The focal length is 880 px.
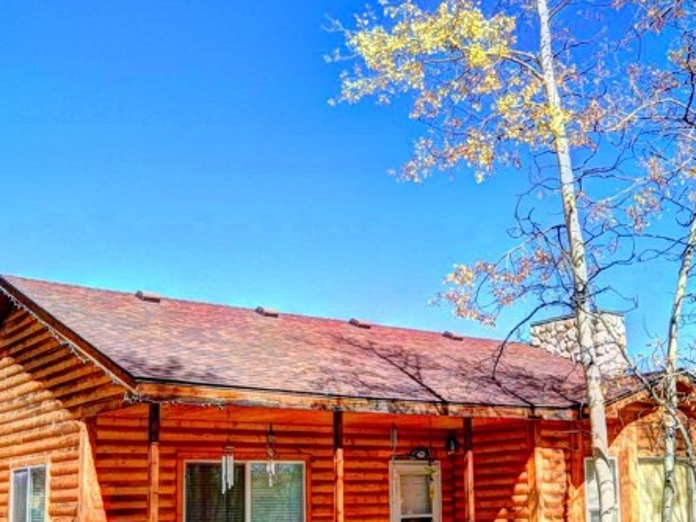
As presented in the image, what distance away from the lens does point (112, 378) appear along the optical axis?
10.00 meters

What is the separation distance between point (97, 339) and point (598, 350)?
19.2ft

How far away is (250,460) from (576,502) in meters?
5.25

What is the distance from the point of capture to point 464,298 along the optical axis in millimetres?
11072

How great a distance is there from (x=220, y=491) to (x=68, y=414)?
2.19 meters

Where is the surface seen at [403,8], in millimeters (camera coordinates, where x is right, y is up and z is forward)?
(725, 2977, 10920)

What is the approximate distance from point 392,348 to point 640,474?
4683mm

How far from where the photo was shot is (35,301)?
1209 cm

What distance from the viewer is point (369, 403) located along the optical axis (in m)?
11.1

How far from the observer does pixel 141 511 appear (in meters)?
11.6

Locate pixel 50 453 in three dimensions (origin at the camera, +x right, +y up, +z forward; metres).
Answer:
(-3.91, -2.63, 12.10)

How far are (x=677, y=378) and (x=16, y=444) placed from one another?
944 centimetres

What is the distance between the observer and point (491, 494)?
1383cm

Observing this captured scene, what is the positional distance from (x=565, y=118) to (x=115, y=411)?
6.51m

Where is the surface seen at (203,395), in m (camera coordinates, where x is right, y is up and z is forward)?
(-1.56, -1.52, 9.85)

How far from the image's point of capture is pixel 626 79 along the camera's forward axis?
10361 mm

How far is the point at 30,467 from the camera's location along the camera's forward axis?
12.7m

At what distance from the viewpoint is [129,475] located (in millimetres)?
11526
